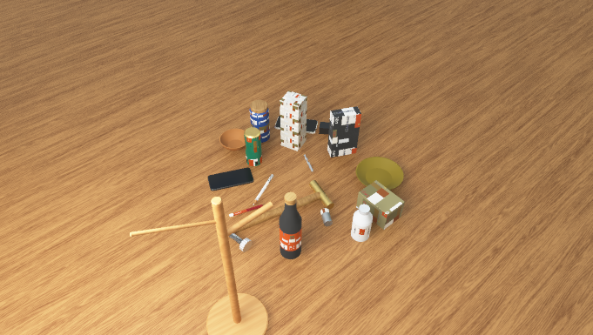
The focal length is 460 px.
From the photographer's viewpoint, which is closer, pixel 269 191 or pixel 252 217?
pixel 252 217

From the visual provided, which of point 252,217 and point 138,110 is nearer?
point 252,217

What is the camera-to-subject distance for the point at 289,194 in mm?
1154

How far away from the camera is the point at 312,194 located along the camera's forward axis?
4.697 ft

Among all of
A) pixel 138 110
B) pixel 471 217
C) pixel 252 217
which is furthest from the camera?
pixel 138 110

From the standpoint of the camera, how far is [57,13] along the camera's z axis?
231.7 cm

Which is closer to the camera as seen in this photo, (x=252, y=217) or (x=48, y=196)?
(x=252, y=217)

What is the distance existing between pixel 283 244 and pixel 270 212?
5.91 inches

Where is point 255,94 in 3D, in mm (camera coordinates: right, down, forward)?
(-163, -291, 1841)

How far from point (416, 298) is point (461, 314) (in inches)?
4.54

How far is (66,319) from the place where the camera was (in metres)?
1.157

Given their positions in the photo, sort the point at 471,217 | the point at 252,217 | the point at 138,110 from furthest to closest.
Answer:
the point at 138,110 > the point at 471,217 > the point at 252,217

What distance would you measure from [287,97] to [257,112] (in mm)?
118

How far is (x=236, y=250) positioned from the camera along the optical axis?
131.1 cm

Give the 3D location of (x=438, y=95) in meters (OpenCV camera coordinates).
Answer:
(0.563, -0.287, 1.844)

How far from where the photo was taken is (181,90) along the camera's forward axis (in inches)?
73.17

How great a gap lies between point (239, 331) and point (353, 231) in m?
0.423

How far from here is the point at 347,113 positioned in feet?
4.847

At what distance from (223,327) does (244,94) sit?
986 millimetres

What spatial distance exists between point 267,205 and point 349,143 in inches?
27.38

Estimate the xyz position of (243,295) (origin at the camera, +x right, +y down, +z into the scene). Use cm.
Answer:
(-13.8, 33.2, 119.5)

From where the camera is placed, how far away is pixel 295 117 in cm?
150.4

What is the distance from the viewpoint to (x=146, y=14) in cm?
231.5
